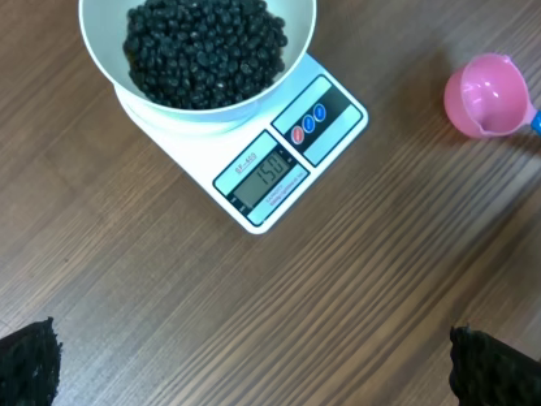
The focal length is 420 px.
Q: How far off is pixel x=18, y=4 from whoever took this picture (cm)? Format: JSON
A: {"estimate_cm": 40}
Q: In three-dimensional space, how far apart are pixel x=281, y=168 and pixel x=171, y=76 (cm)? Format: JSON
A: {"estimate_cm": 12}
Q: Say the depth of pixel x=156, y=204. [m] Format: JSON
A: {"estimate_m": 0.37}
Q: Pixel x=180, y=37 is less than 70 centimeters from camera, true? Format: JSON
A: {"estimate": true}
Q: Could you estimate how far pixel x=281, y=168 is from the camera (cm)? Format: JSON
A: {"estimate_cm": 36}
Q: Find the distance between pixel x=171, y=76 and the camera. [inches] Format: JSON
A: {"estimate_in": 13}
